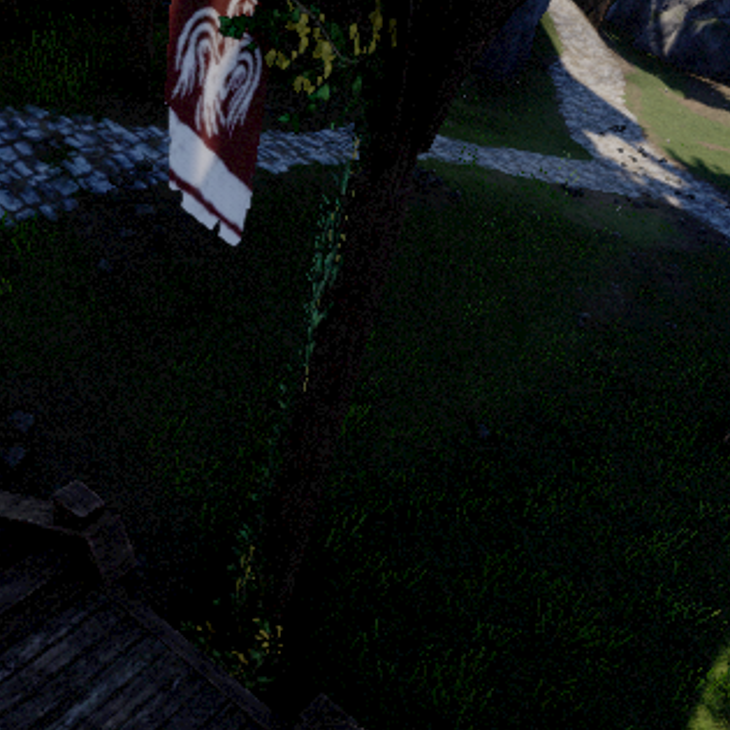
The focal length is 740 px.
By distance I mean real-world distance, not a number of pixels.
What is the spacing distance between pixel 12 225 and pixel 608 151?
23.5 metres

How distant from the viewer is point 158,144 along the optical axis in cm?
1279

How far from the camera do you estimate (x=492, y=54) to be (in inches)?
1280

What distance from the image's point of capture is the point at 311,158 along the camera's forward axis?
14865mm

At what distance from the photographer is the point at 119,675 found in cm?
535

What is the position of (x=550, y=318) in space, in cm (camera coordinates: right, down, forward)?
(367, -79, 1685)

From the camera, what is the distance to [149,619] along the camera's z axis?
5.81 m

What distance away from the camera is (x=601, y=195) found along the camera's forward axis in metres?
23.7

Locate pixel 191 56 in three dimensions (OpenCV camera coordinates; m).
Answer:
(-0.90, -1.47, 3.84)

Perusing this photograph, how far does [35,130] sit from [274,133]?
16.6 ft

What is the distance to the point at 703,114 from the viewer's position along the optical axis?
36.4 meters

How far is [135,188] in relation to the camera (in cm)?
1166

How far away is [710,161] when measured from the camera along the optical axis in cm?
3079

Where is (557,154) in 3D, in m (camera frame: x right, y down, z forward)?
(5.83, -6.50, 27.06)

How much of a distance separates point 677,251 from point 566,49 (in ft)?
65.1
